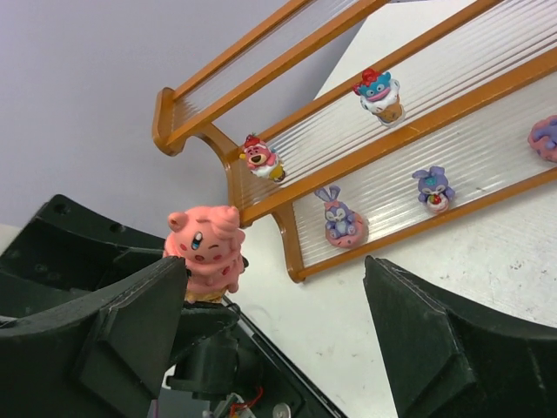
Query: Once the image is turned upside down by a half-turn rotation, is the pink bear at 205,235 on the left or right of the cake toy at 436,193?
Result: Right
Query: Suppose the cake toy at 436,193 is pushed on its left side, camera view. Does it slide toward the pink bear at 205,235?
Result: No
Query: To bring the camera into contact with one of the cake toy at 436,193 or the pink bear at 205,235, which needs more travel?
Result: The cake toy
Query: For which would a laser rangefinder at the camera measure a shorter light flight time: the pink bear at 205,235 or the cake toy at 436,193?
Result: The pink bear
